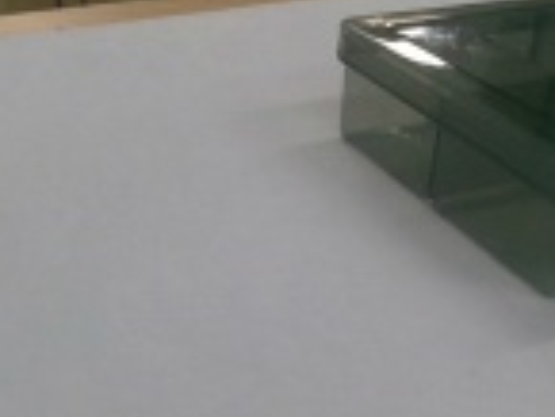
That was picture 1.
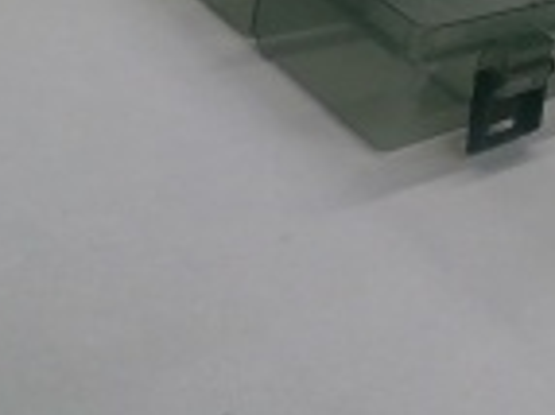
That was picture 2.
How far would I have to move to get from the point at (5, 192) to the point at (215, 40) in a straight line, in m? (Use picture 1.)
0.184 m
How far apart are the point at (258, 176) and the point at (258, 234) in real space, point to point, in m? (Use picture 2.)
0.022 m
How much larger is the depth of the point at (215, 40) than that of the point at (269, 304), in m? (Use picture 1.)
0.201 m
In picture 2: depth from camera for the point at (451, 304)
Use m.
0.195 m
